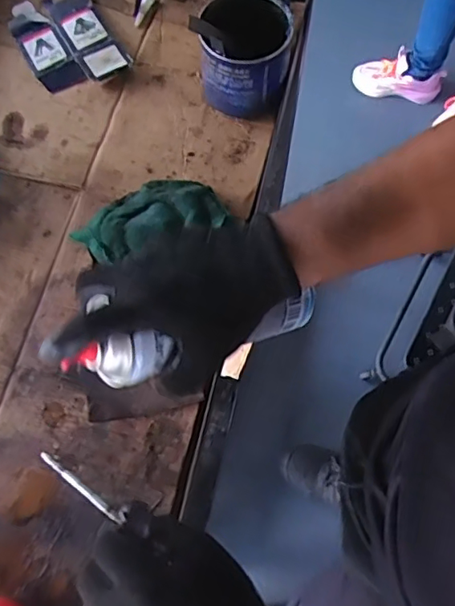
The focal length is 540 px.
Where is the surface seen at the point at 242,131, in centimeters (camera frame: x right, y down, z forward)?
(1.8, -20.4, 63.8)

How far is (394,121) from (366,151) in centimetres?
12.9

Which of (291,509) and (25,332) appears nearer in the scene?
(25,332)

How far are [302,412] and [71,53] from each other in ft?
3.150

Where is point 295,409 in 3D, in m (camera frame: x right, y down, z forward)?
(0.166, 0.259, 1.335)

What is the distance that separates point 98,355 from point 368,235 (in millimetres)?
197

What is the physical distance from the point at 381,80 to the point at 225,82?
3.760ft

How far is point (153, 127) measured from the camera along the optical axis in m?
0.646

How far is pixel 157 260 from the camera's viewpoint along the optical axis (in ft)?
1.207

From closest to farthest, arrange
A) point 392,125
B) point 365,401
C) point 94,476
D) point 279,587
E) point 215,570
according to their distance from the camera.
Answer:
point 215,570
point 94,476
point 365,401
point 279,587
point 392,125

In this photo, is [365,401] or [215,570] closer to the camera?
[215,570]

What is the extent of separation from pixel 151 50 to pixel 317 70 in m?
1.031

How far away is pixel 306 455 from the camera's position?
1.260 meters

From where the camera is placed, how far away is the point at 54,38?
26.67 inches

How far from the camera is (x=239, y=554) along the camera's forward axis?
4.144 ft

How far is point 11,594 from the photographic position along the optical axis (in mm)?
497

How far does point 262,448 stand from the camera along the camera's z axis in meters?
1.316

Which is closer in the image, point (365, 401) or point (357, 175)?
point (357, 175)

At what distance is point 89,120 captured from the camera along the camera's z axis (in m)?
0.646

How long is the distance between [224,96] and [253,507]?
995mm

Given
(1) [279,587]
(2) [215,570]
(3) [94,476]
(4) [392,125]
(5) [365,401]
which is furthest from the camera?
(4) [392,125]

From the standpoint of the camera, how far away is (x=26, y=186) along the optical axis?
2.049 feet

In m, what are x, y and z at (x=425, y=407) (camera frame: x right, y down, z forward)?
(0.159, 0.084, 0.441)
